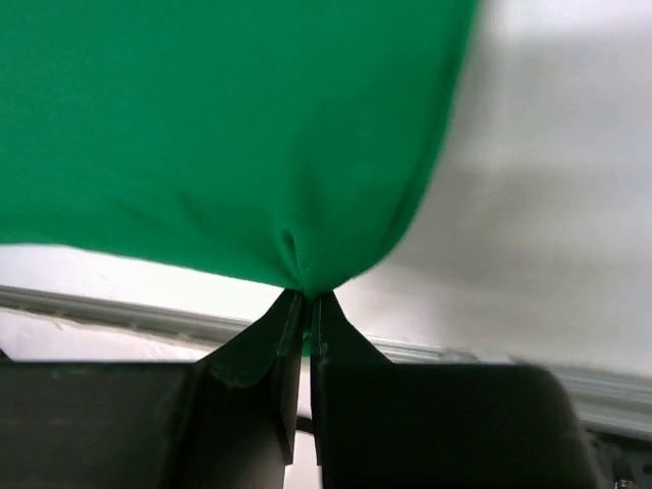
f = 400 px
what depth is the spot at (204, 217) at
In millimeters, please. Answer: 211mm
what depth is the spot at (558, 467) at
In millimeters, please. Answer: 30mm
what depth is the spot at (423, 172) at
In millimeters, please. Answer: 162mm
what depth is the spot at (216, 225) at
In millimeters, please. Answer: 213mm
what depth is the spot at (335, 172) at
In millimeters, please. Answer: 167mm
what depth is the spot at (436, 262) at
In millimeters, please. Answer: 198mm
